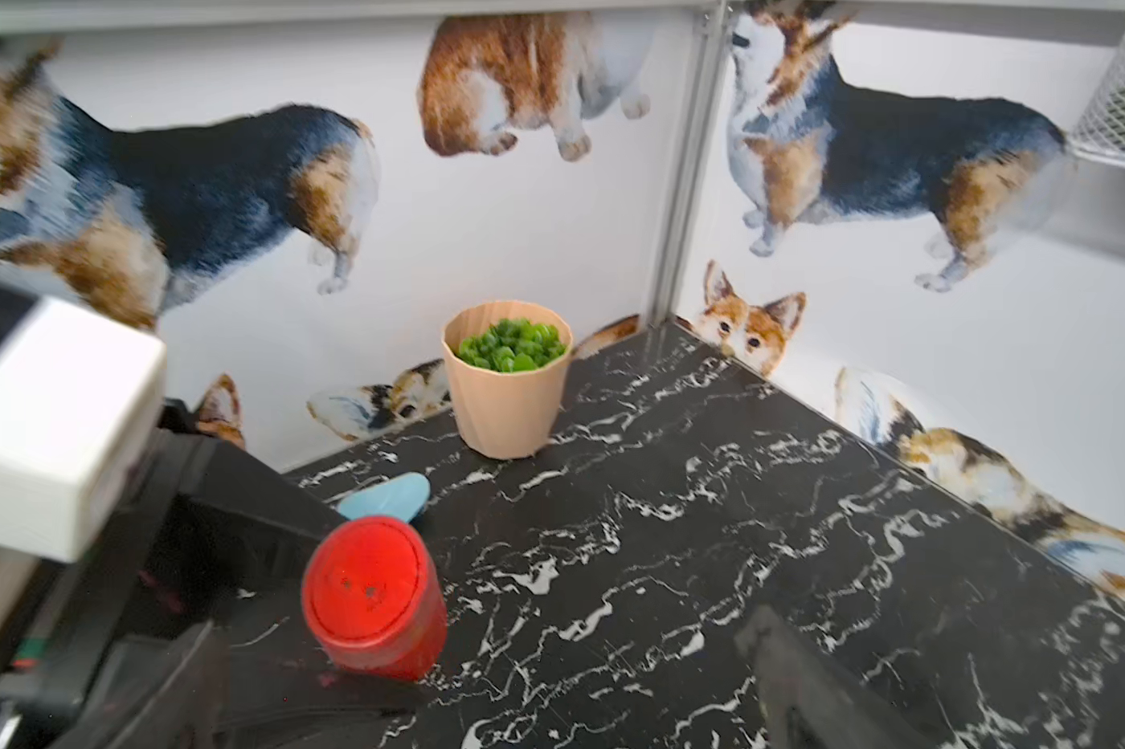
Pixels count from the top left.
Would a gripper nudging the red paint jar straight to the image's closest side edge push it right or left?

left

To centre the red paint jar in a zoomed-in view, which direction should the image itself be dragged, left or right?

right

